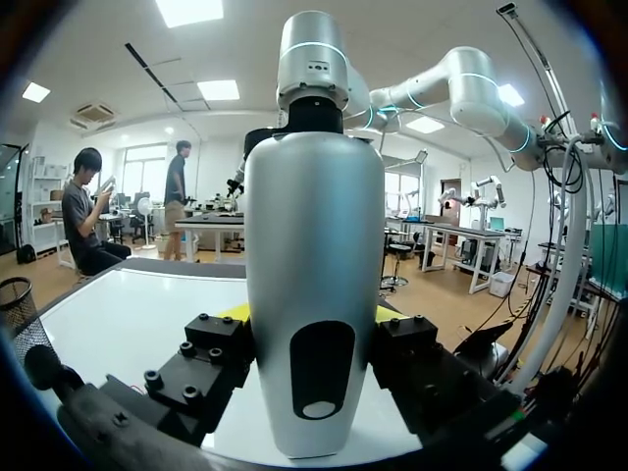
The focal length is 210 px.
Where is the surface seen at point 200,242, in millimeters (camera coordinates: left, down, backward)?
(2120, 248, -3479)

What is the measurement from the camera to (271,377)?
0.244 feet

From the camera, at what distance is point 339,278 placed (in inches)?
2.68

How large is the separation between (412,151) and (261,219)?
5.805 meters

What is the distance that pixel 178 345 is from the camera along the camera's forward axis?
17.9cm

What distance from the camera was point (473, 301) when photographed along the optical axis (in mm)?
1751

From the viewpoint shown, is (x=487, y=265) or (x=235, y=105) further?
(x=235, y=105)

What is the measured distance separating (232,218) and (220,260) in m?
0.839

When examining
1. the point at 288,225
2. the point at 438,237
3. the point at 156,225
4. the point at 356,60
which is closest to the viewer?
the point at 288,225

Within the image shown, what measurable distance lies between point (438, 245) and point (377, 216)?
5.787 metres

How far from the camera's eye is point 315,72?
0.192 meters

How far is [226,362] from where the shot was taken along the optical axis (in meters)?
0.061

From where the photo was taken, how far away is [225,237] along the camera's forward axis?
3.678m

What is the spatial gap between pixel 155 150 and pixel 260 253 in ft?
20.371

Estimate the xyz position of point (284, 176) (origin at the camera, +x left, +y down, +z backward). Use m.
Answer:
(0.010, -0.017, -0.065)

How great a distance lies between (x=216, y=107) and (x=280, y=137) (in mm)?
3977

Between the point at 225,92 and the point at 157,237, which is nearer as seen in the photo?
the point at 225,92

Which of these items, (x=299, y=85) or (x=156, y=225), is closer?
(x=299, y=85)

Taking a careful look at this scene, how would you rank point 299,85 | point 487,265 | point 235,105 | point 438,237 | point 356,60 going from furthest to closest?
point 438,237 > point 235,105 > point 487,265 > point 356,60 > point 299,85

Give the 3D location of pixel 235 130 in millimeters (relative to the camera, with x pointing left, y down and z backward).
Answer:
(1743, -2204, -3982)

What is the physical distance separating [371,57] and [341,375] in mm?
2581

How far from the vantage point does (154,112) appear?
2.524m

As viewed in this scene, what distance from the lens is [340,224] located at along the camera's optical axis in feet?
0.219
